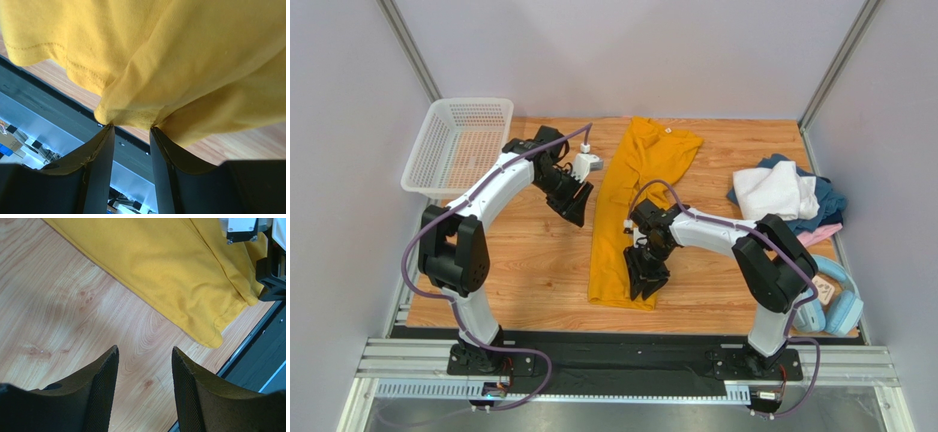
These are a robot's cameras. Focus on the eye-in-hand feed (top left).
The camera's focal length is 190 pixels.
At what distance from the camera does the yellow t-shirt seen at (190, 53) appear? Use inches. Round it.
3 in
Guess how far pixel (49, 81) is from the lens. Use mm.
214 mm
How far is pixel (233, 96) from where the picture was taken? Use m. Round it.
0.10 m
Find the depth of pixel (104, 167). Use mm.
94 mm
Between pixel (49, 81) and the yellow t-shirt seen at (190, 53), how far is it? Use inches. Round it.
7 in
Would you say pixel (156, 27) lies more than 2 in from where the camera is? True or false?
true
